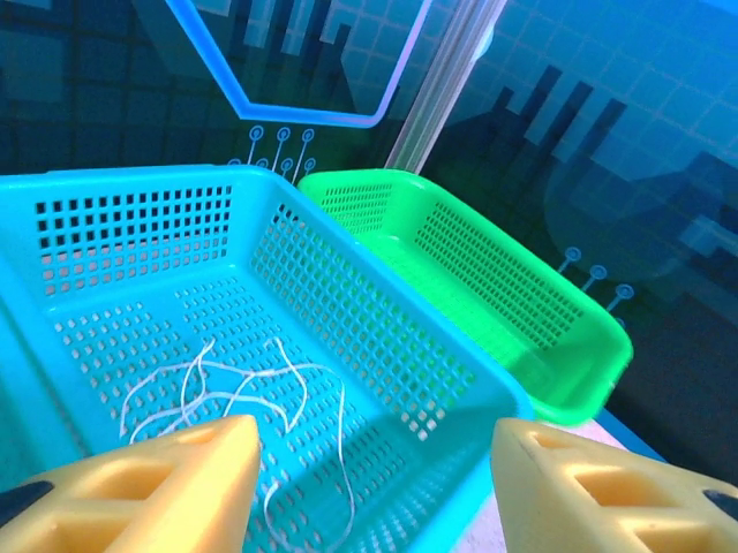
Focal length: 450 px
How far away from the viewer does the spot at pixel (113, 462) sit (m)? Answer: Approximately 0.071 m.
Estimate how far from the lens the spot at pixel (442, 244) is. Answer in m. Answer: Approximately 0.641 m.
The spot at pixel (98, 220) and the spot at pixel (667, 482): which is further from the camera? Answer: That's the spot at pixel (98, 220).
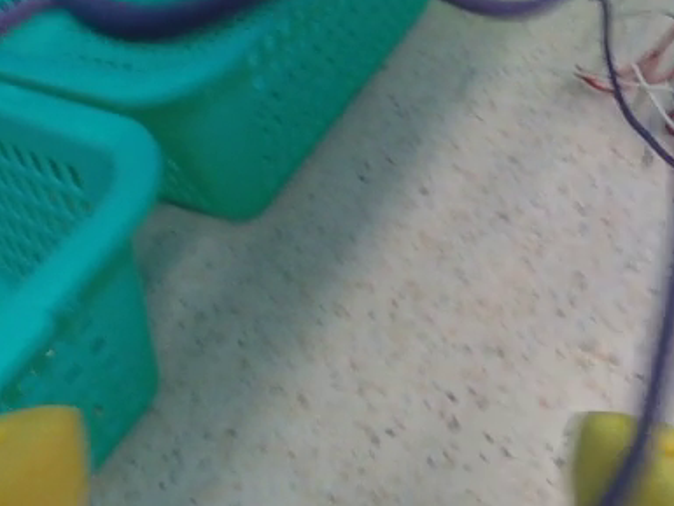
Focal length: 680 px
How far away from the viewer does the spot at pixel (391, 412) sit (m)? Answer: Approximately 0.239 m.
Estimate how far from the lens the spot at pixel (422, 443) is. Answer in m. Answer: Approximately 0.230 m.
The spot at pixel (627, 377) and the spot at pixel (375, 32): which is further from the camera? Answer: That's the spot at pixel (375, 32).
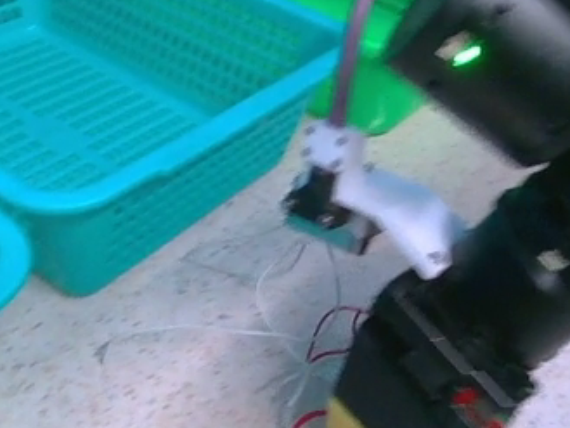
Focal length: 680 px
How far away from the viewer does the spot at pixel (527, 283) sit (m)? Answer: Approximately 0.226 m.
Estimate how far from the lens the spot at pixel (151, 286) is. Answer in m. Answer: Approximately 0.404 m.
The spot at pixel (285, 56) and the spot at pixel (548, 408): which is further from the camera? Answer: That's the spot at pixel (285, 56).
